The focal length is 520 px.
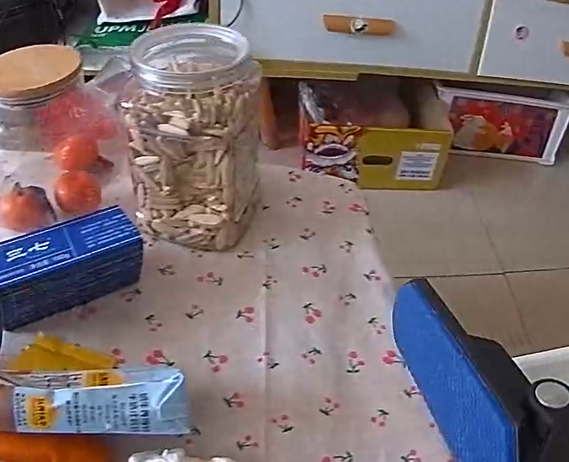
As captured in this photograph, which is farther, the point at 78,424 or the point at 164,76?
the point at 164,76

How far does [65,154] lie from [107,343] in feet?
0.48

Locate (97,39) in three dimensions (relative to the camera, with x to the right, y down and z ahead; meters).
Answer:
(-0.335, -0.343, 0.846)

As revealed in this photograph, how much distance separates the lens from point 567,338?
2.466ft

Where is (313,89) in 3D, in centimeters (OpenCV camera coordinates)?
(5.9, -26.5, 95.5)

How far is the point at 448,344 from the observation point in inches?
3.76

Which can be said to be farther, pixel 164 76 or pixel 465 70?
pixel 465 70

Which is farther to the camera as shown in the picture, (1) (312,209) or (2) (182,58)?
(1) (312,209)

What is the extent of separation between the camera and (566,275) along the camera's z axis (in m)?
0.85

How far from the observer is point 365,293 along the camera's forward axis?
39.1cm

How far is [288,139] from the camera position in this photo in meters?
1.03

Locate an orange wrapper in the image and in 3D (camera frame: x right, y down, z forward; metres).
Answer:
(40, 459), at (-0.123, 0.128, 0.236)

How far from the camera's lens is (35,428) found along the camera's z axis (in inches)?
9.06

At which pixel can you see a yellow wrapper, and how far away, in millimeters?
[56,353], 314 millimeters

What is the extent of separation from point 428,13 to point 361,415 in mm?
729

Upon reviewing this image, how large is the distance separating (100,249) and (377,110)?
0.83 metres

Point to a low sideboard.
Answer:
[351, 23]

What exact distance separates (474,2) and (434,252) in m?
0.44

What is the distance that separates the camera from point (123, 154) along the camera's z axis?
0.40 m

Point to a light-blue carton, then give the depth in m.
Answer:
(98, 403), 0.241 m

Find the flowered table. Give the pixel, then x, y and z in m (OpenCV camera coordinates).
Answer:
[292, 333], at (0.007, 0.070, 0.350)

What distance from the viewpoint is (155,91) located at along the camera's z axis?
32.2 centimetres

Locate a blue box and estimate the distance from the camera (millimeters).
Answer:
(62, 261), 305 millimeters
